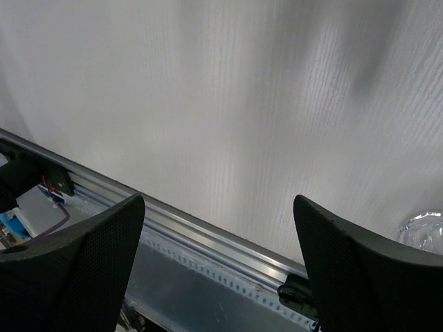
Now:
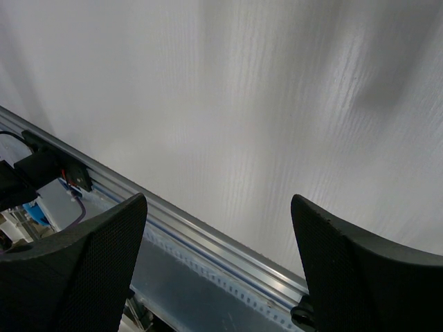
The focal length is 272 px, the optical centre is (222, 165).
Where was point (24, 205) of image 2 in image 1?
[2, 218]
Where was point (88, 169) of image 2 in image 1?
[69, 173]
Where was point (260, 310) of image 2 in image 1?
[249, 296]
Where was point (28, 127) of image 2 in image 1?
[3, 135]
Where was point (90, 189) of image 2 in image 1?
[72, 193]
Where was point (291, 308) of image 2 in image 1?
[277, 288]
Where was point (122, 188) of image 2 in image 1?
[106, 189]
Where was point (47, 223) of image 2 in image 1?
[27, 236]
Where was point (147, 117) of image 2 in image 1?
[128, 114]
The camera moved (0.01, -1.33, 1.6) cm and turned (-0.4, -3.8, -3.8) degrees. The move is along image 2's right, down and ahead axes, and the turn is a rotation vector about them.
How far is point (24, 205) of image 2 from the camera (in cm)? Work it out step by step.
Same point in image 1: (2, 218)
Lens distortion: small
Without the rotation = (2, 218) rotated by (0.4, 3.8, 3.8) degrees = (28, 200)
Disparity in y = 200 - 205 = -5 px, too small to triangulate
Depth ≈ 93.5 cm
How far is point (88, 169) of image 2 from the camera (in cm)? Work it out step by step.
Same point in image 1: (69, 173)
Lens distortion: small
Without the rotation = (69, 173) rotated by (0.4, 3.8, 3.8) degrees = (92, 162)
Disparity in y = 162 - 169 = -7 px, too small to triangulate
Depth ≈ 48.2 cm
